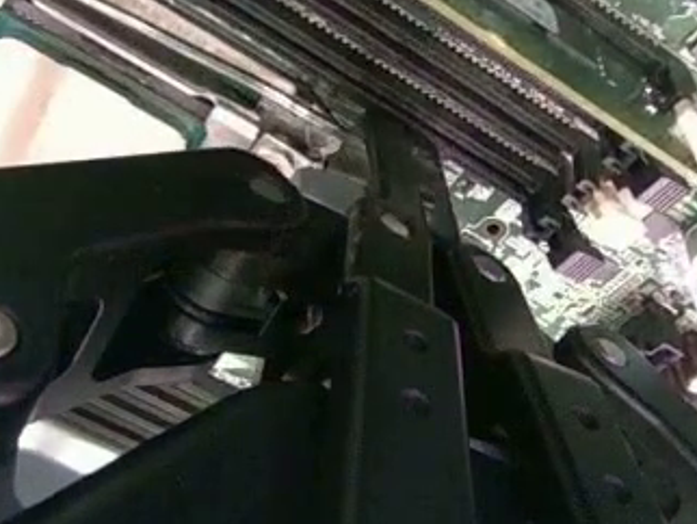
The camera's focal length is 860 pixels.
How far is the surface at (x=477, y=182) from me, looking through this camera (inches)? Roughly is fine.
7 in.
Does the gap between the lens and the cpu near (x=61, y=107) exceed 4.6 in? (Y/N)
Y.
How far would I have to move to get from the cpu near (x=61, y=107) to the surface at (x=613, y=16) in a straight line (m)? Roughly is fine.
0.10 m.
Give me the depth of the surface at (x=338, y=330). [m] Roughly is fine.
0.10 m.
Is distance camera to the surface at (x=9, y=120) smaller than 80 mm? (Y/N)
N.
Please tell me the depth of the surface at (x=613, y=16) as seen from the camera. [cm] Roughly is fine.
14 cm.
